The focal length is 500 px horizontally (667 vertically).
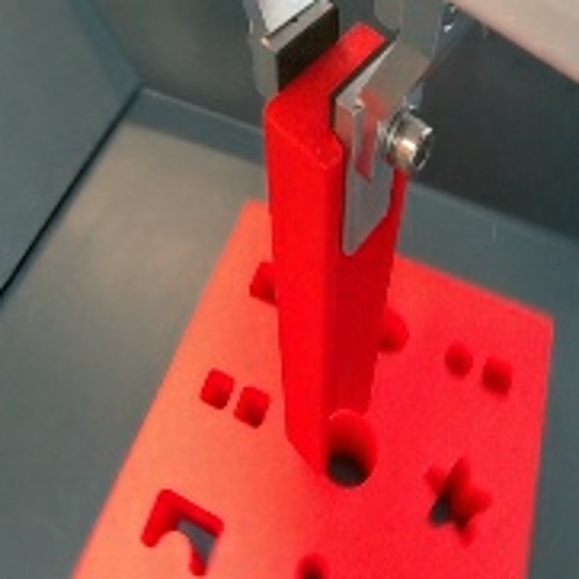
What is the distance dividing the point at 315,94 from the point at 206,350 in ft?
0.73

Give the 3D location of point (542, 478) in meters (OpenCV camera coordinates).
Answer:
(0.174, 0.098, 0.336)

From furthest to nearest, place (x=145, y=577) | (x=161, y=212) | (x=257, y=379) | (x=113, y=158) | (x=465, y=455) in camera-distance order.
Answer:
1. (x=113, y=158)
2. (x=161, y=212)
3. (x=257, y=379)
4. (x=465, y=455)
5. (x=145, y=577)

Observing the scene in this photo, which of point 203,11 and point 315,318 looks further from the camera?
point 203,11

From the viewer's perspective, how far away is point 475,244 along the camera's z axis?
0.42 meters

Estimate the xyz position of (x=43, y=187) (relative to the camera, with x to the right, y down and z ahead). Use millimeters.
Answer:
(-218, -68, 445)

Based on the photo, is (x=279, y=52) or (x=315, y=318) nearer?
(x=279, y=52)

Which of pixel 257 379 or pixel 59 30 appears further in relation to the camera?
pixel 59 30

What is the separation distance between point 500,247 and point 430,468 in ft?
0.63

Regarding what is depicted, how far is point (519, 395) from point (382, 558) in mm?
118

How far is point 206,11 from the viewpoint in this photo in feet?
1.48

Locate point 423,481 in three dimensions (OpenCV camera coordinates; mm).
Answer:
(79, 84, 289)

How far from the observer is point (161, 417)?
12.29 inches

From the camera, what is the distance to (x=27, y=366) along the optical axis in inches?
15.25

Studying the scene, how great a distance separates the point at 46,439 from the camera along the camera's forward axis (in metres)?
0.36

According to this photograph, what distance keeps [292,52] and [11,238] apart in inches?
14.91

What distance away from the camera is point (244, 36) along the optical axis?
44.9 cm

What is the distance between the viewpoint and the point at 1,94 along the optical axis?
0.43m

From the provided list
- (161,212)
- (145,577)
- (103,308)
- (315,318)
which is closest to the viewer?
(315,318)

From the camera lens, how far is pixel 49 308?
1.344 ft

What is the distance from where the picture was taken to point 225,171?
470mm

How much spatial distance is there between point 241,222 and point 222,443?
13.1 centimetres

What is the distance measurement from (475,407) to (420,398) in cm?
3.4
